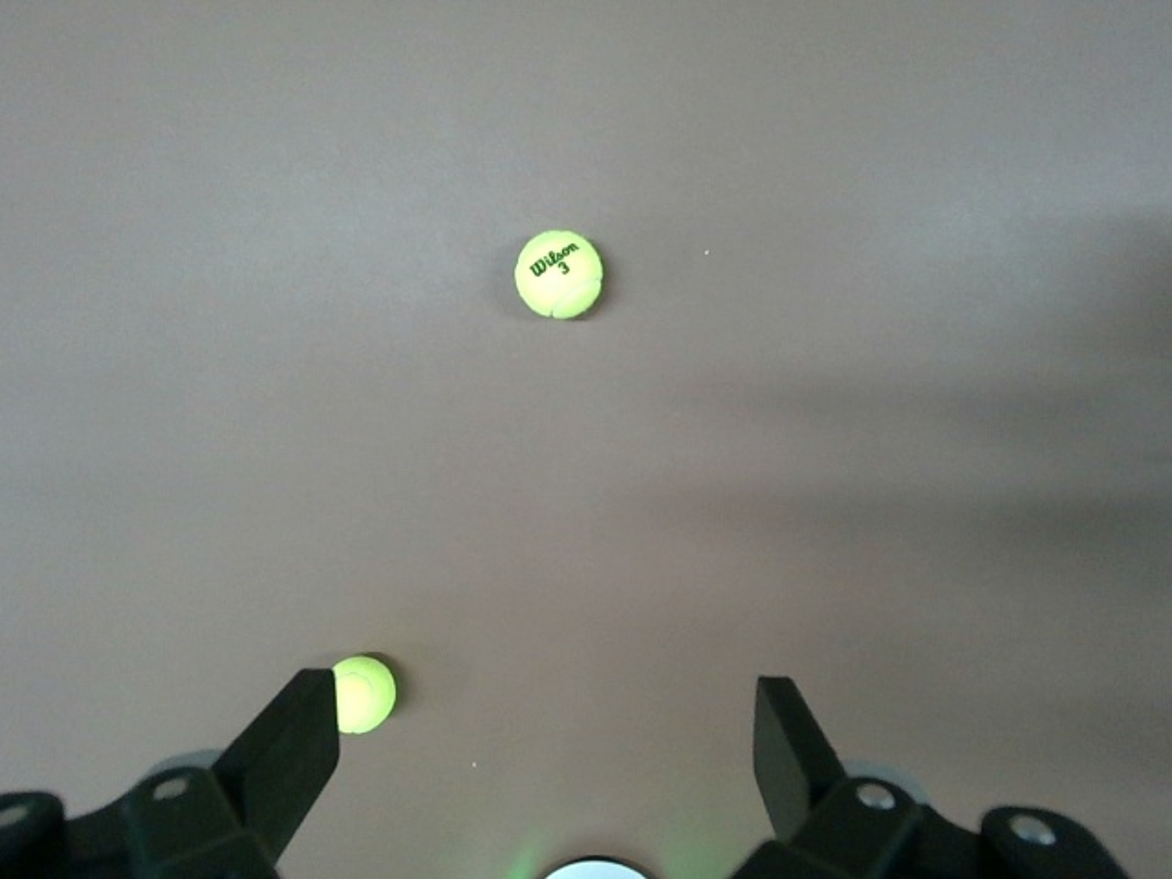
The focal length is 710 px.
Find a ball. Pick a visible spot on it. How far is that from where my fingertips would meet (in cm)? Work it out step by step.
Where the fingertips would meet: at (547, 715), depth: about 16.4 cm
Ball: at (559, 266), depth: about 53.9 cm
Forward = object depth - fingertip depth = 53.9 - 16.4 = 37.5 cm
Right of the fingertips: about -1.4 cm
Down from the fingertips: about -19.9 cm
Distance = sqrt(forward^2 + right^2 + down^2) = sqrt(37.5^2 + (-1.4)^2 + (-19.9)^2) = 42.5 cm
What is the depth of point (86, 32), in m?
0.575
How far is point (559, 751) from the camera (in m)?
0.689
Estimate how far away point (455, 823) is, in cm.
71.1
